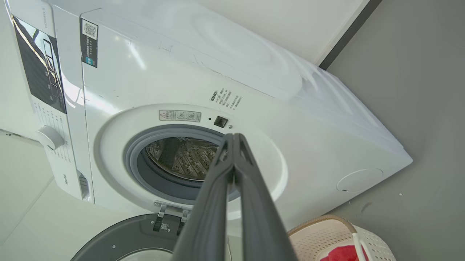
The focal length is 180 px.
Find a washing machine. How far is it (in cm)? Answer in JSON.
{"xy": [154, 78], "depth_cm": 28.1}
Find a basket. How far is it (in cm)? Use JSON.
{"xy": [328, 232], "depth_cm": 48.5}
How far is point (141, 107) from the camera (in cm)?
33.2
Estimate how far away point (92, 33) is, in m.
0.241
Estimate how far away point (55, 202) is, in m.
0.953
